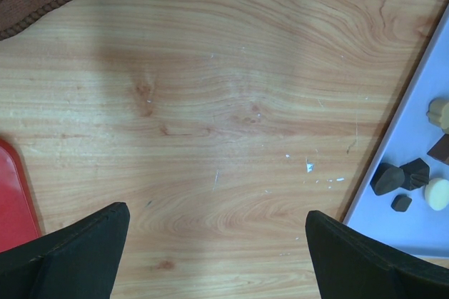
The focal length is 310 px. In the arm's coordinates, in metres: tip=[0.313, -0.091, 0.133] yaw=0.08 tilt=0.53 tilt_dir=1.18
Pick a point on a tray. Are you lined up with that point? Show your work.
Tray: at (429, 233)
Spot straight below the gripper: (181, 139)
Error right in the picture ≈ 0.308 m
Error up in the picture ≈ -0.141 m
Picture right, in the arm's axes = (cos(yaw), sin(yaw)) = (cos(0.08), sin(0.08)) = (0.997, 0.080)
Picture up, in the arm's axes = (-sin(yaw), cos(yaw)) = (-0.080, 0.997)
Move = error right × picture right + error up × picture up = 0.308 × (0.997, 0.080) + (-0.141) × (-0.080, 0.997) = (0.318, -0.116) m
New position = tip + move = (0.313, -0.091) + (0.318, -0.116) = (0.631, -0.207) m
Length of the move = √(0.318² + (-0.116)²) = 0.338 m
Lined up (within 0.02 m)? 0.338 ≥ 0.02, so no
